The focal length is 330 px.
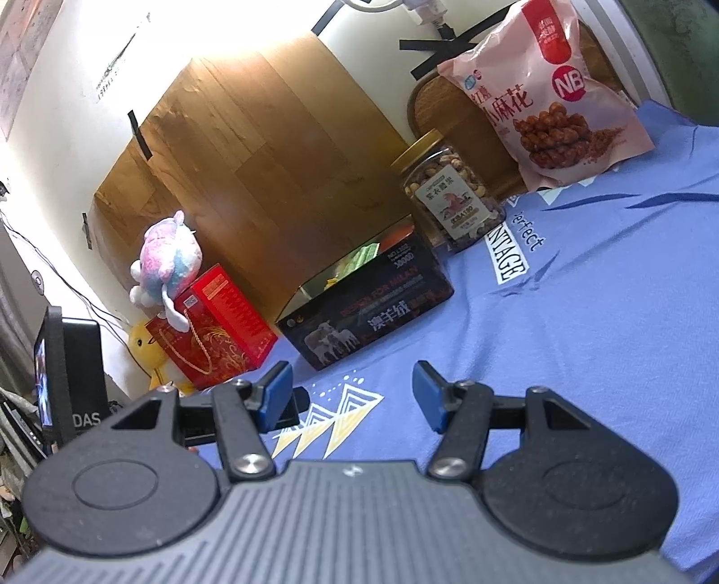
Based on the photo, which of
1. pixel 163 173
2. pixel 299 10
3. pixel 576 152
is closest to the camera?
pixel 576 152

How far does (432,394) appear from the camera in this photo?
0.097 metres

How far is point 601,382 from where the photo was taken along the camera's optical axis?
0.144m

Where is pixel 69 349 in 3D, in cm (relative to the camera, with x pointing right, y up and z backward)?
(-12.8, -2.9, -11.1)

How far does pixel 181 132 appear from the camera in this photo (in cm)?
50.9

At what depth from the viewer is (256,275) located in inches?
24.62

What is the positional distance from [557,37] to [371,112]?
28.6 cm

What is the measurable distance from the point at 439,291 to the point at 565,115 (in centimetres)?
25.1

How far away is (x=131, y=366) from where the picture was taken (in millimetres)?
771

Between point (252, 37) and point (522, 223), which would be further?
point (252, 37)

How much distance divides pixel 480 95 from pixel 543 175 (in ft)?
0.443

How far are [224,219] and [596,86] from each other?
608 mm

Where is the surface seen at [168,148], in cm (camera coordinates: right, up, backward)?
(-34.4, 26.5, -53.0)

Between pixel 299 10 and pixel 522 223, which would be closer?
pixel 522 223

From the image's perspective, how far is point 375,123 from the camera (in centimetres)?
45.3

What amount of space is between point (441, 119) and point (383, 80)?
0.106 m

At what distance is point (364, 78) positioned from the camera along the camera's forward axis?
0.434m

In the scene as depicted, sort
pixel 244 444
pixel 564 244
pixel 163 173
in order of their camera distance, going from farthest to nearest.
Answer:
pixel 163 173, pixel 564 244, pixel 244 444

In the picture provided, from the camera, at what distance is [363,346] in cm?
38.0

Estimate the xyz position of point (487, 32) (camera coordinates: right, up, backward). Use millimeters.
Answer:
(207, 384, -361)

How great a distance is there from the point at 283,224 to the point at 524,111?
0.416 m

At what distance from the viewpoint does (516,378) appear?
7.67 inches

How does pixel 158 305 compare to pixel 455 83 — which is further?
pixel 158 305
